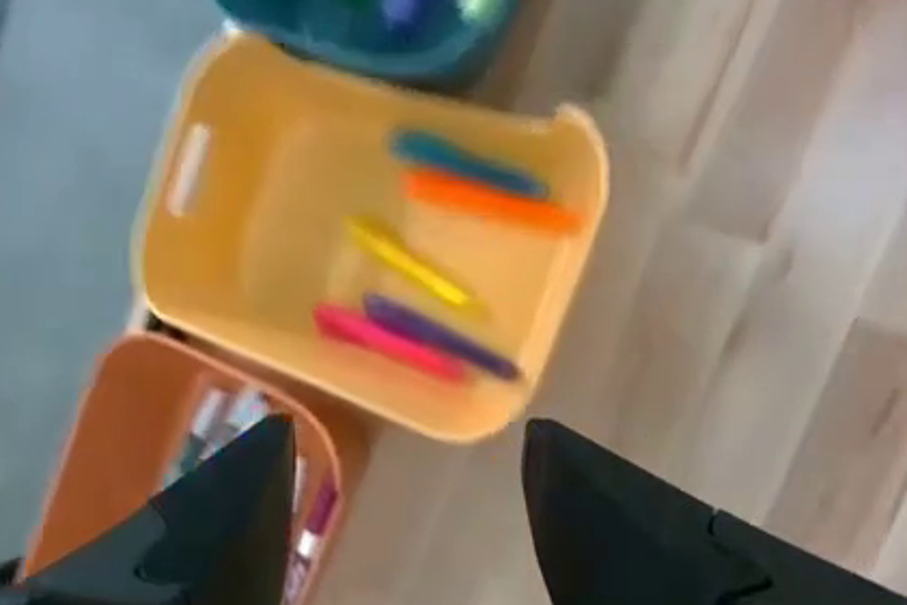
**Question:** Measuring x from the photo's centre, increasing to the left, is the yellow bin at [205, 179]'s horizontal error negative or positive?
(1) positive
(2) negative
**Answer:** 1

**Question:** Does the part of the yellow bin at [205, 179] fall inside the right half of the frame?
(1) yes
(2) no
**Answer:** 2

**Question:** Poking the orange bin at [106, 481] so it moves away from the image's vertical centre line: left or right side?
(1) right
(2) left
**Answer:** 1

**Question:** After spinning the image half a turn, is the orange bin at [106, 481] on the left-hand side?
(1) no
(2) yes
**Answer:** 1

